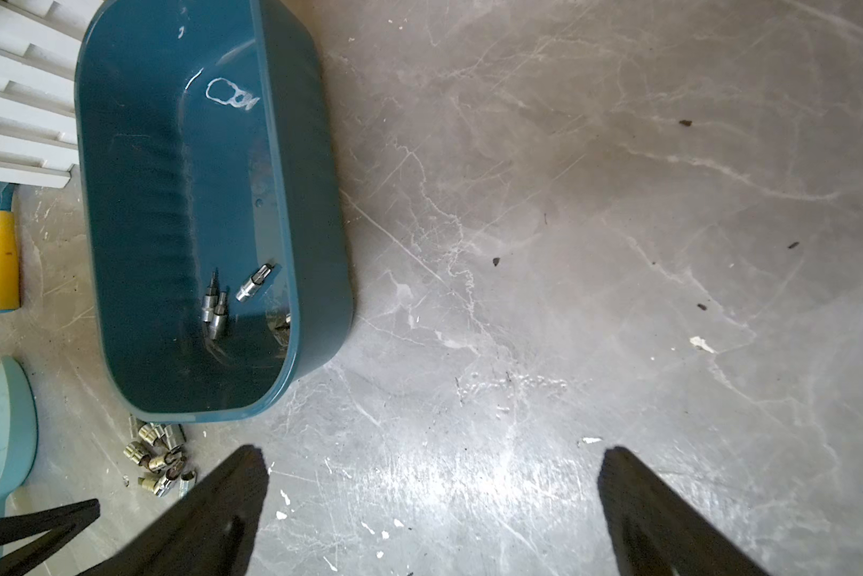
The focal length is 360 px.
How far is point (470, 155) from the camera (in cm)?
21.0
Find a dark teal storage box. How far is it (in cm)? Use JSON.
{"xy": [210, 179], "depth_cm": 28.3}
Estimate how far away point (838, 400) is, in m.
0.150
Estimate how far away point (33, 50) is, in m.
0.268
